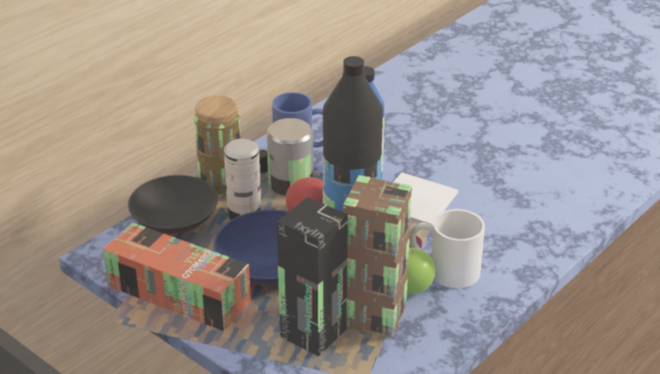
Width-wise, the box at [312, 275] comes in at 0.09 m.
A string stretched from the box at [312, 275] to the bowl at [173, 203] would measure 0.43 m.
At its longest, the box at [312, 275] measures roughly 0.22 m.
